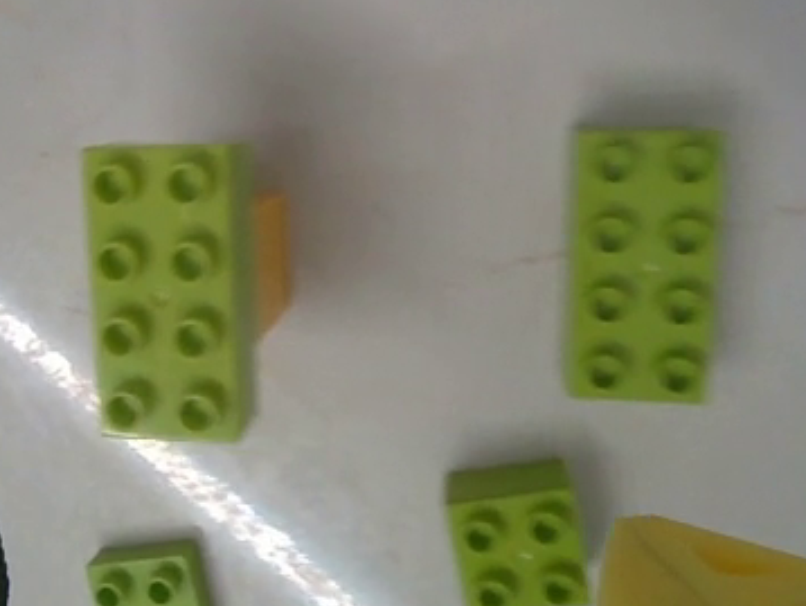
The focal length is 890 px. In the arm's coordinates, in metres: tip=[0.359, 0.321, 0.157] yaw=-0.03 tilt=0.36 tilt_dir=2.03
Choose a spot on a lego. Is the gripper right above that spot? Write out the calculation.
Lego: at (649, 260)
Where the gripper would land: (392, 283)
Gap right in the picture ≈ 0.059 m
Gap up in the picture ≈ 0.013 m
Picture right, in the arm's axes = (cos(yaw), sin(yaw)) = (cos(-0.03), sin(-0.03)) = (1.000, -0.030)
Picture up, in the arm's axes = (-sin(yaw), cos(yaw)) = (0.030, 1.000)
Move = gap right · picture right + gap up · picture up = 0.059 · (1.000, -0.030) + 0.013 · (0.030, 1.000) = (0.059, 0.011) m
New position = tip + move = (0.359, 0.321) + (0.059, 0.011) = (0.418, 0.332) m
Distance to move = √(0.059² + 0.011²) = 0.060 m
Lined up (within 0.02 m)? 0.060 ≥ 0.02, so no
